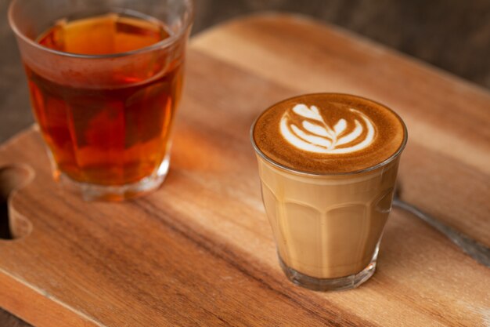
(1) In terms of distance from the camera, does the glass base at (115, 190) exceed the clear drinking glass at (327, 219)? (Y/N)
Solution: Y
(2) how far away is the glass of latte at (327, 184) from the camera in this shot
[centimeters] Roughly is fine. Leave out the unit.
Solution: 51
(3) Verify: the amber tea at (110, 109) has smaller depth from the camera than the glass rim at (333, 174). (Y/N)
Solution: N
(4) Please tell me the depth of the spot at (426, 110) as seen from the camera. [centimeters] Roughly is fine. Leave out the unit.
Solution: 69
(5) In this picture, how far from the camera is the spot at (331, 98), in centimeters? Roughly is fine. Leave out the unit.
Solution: 56
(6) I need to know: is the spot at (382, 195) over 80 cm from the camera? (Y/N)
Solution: N
